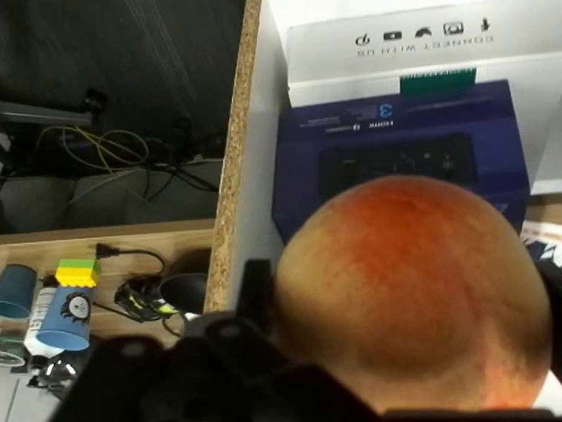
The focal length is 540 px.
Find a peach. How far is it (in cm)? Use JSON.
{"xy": [411, 304], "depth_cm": 12.8}
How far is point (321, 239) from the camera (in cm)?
14.3
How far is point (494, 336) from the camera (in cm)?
12.6
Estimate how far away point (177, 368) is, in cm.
11.3
